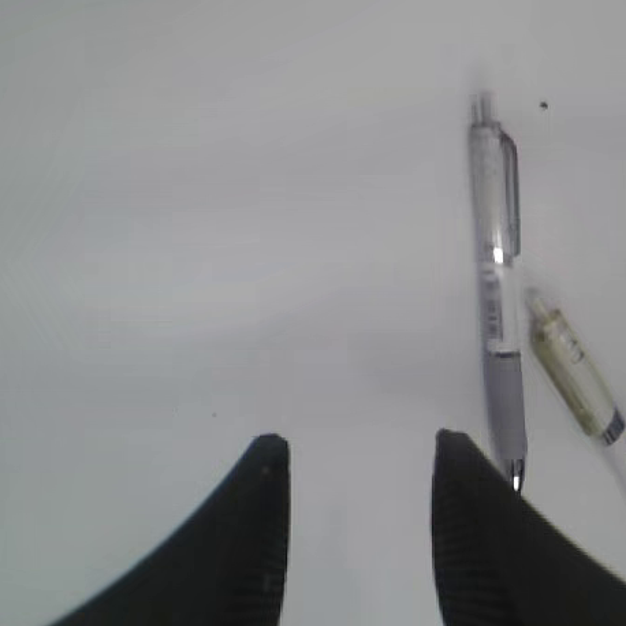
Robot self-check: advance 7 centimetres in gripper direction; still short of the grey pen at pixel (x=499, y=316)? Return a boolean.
True
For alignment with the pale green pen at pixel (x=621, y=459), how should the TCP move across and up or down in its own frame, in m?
Right by 0.097 metres, down by 0.069 metres
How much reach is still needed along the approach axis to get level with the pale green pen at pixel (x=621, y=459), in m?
0.111 metres
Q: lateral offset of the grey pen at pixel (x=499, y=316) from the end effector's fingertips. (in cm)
Right by 5.1 centimetres
